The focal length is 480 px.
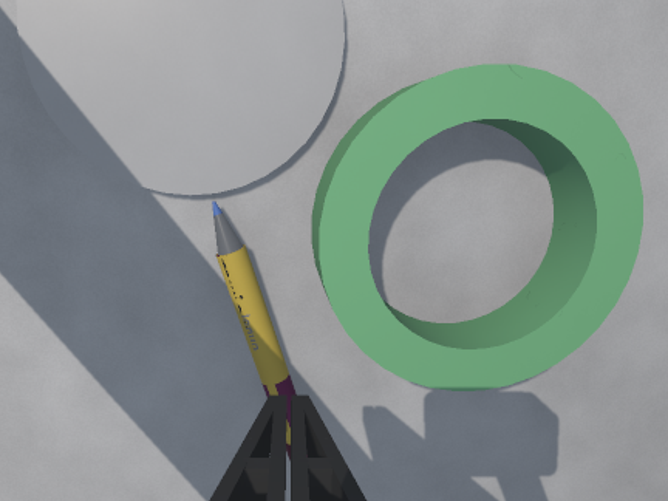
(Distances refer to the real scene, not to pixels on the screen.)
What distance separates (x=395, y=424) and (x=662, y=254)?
12.4cm

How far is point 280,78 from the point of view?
15.8 cm

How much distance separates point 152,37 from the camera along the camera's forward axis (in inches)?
5.86

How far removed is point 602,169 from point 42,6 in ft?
0.60

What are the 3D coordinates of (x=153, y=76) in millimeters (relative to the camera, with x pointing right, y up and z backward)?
(-58, 56, -151)

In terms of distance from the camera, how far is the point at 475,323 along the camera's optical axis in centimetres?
18.8

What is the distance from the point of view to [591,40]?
0.573 ft

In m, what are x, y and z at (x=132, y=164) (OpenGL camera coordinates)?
(-0.068, 0.029, -0.156)

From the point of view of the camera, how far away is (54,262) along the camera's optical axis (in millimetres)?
163

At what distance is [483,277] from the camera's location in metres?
0.19

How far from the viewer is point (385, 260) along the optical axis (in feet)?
0.60

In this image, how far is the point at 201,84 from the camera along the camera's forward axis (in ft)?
0.51

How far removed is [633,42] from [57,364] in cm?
23.7
